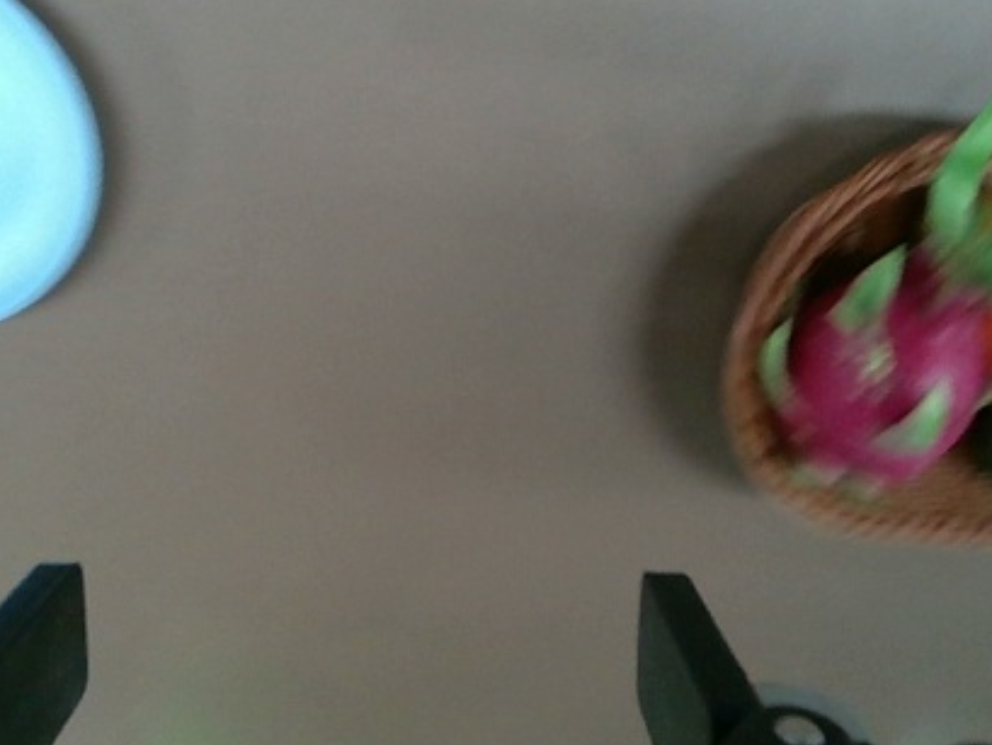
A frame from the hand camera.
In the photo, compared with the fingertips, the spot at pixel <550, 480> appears higher.
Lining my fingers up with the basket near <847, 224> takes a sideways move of 23.6 cm right.
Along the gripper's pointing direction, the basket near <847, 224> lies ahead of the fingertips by 34.1 cm.
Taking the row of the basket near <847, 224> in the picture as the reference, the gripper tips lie below it.
